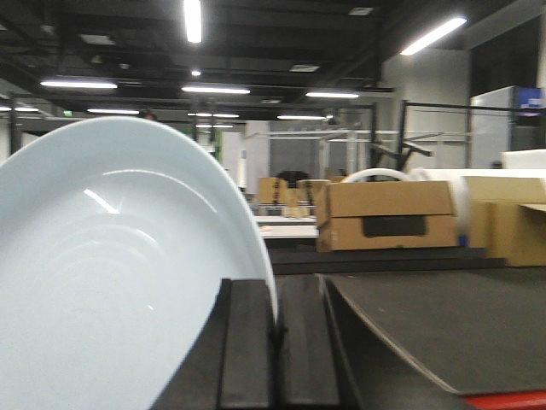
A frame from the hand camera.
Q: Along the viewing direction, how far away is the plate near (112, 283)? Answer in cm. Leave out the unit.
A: 16.7
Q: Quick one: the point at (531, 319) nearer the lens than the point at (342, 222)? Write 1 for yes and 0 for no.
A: 1
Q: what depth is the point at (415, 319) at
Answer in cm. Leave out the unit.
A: 95.9
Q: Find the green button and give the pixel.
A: No green button in view.
